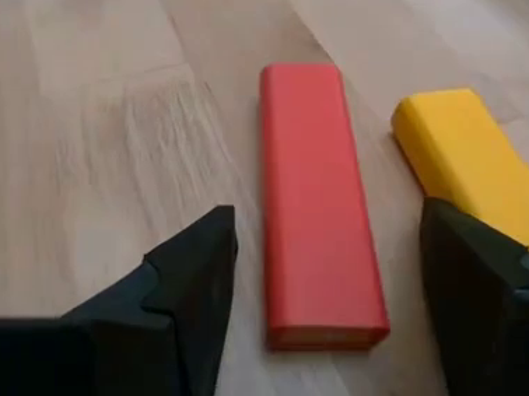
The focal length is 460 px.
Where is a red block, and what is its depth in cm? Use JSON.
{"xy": [322, 276], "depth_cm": 8.8}
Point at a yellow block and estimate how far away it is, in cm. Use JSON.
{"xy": [472, 171], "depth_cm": 10.5}
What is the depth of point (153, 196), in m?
0.109
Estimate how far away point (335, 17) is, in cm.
16.0
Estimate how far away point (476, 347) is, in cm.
7.4
